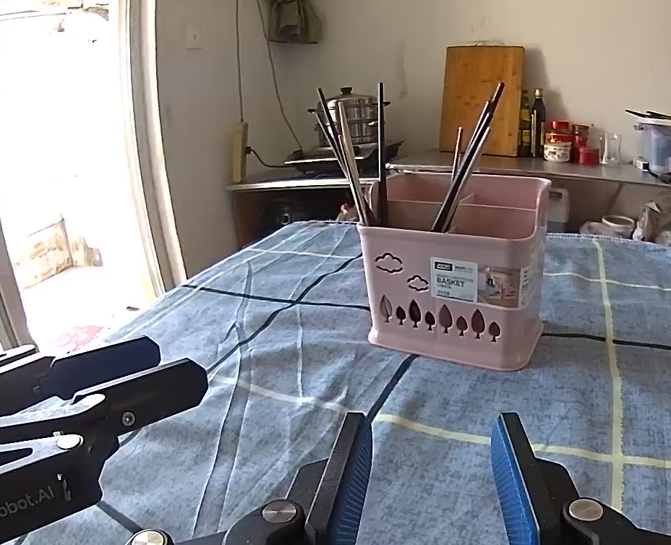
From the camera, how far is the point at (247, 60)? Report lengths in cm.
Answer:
Estimated at 162.7 centimeters.
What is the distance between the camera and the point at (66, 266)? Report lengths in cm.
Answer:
Somewhere near 365.4 centimeters.
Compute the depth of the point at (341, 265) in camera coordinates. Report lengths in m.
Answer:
Roughly 0.594 meters.
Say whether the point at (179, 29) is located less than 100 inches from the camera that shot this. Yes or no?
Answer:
yes
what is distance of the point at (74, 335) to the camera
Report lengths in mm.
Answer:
Its depth is about 2241 millimeters.
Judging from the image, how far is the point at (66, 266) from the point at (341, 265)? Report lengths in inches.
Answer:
Estimated: 157.6 inches.
